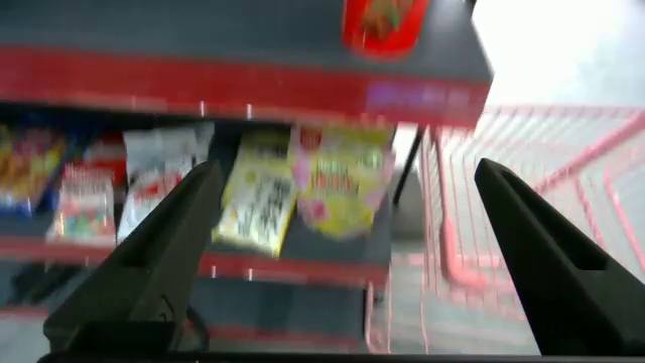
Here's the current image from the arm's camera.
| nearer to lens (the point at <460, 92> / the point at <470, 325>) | the point at <460, 92> |
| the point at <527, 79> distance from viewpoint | 177.1 cm |
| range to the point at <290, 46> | 26.7 cm |
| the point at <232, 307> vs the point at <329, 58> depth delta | 67.1 cm |
